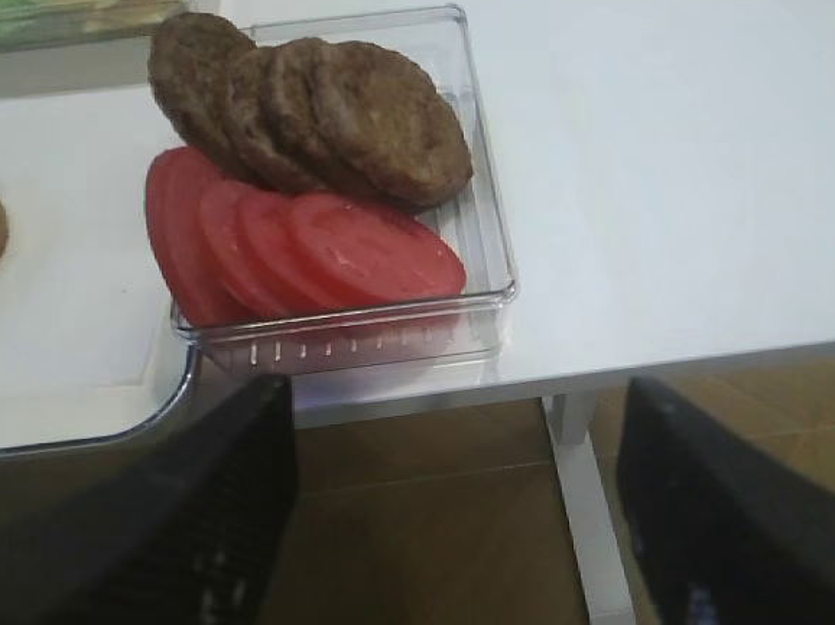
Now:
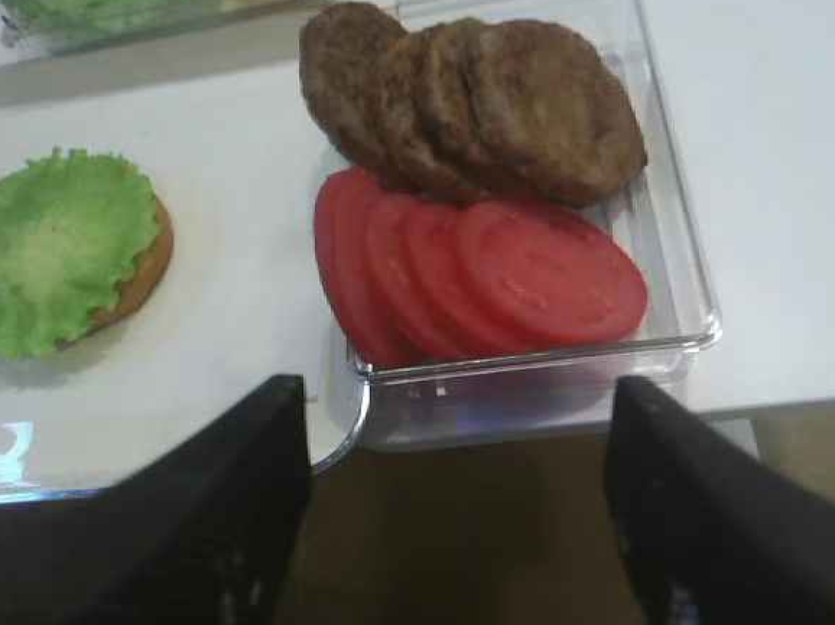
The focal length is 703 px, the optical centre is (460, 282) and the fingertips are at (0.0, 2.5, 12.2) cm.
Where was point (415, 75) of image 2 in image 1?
[262, 79]
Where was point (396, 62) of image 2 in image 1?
[244, 66]
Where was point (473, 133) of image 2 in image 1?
[311, 127]
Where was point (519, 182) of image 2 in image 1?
[354, 176]
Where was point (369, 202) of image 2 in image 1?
[206, 181]
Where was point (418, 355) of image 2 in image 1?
[243, 314]
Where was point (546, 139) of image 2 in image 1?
[379, 137]
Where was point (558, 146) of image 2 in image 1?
[389, 144]
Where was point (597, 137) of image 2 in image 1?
[427, 148]
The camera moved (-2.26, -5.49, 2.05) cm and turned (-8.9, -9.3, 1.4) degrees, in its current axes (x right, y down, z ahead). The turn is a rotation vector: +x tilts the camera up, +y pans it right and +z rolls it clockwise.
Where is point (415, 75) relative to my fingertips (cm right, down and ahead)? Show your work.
Match in image 1: (262, 79)
Lens distortion: small
Without the rotation = (262, 79) rotated by (8.9, 9.3, -1.4) degrees = (367, -33)
Parallax in y = -33 − 75 = -108 px
Pixels from centre = -33 − 282 = -315 px
Depth = (focal length × move down − pixels from centre × move ahead) ÷ parallax = (703 × (-5.49) − (-315) × 2.05) ÷ (-108) = (-3859.47 − (-645.75)) ÷ (-108) = -3213.72 ÷ (-108) = 29.8 cm
Right of the camera = (x − centre x) × depth ÷ focal length = (415 − 460) × 29.8 ÷ 703 = -1.9 cm
Down from the camera = (y − centre y) × depth ÷ focal length = (75 − 282) × 29.8 ÷ 703 = -8.8 cm
Offset = (right, down, depth) − fingertips = (-1.9, -8.8, 29.8) − (0.0, 2.5, 12.2) = (-1.9, -11.3, 17.6) cm
Would the fingertips close on that exact spot? no
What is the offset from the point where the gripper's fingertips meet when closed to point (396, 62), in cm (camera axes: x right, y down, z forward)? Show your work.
Match in image 1: (244, 66)
Lens distortion: small
Without the rotation = (244, 66) rotated by (8.9, 9.3, -1.4) degrees = (348, -46)
Parallax in y = -46 − 62 = -108 px
Pixels from centre = -46 − 282 = -328 px
Depth = (focal length × move down − pixels from centre × move ahead) ÷ parallax = (703 × (-5.49) − (-328) × 2.05) ÷ (-108) = (-3859.47 − (-672.4)) ÷ (-108) = -3187.07 ÷ (-108) = 29.5 cm
Right of the camera = (x − centre x) × depth ÷ focal length = (396 − 460) × 29.5 ÷ 703 = -2.7 cm
Down from the camera = (y − centre y) × depth ÷ focal length = (62 − 282) × 29.5 ÷ 703 = -9.2 cm
Offset = (right, down, depth) − fingertips = (-2.7, -9.2, 29.5) − (0.0, 2.5, 12.2) = (-2.7, -11.7, 17.3) cm
Would the fingertips close on that exact spot? no
